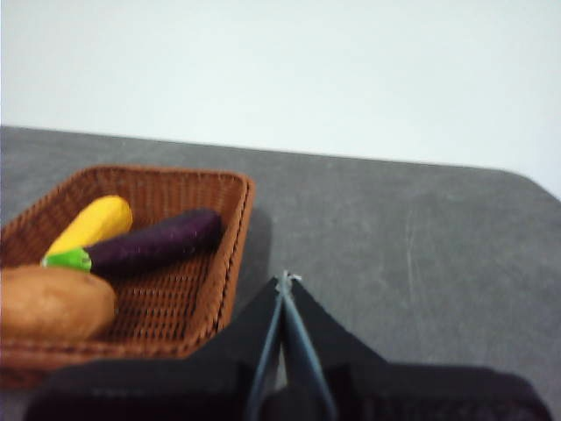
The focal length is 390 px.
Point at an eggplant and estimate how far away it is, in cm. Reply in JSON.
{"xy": [143, 250], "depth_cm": 33.2}
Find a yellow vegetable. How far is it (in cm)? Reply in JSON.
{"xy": [106, 218], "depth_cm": 36.8}
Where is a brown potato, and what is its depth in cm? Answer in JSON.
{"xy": [49, 303], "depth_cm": 24.4}
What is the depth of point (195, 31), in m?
0.68
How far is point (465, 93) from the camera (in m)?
0.71
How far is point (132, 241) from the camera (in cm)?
33.2
